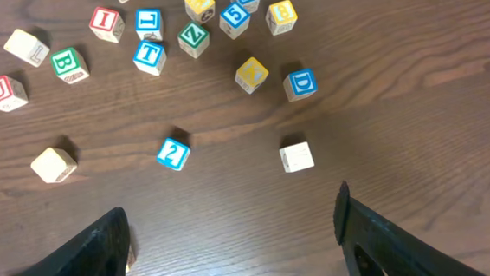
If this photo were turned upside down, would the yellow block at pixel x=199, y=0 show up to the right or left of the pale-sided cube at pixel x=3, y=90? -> Left.
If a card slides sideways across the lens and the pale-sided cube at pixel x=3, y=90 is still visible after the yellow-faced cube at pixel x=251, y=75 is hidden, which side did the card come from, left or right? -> Right.
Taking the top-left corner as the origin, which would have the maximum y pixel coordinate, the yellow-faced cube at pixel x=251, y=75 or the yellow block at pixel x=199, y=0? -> The yellow-faced cube.
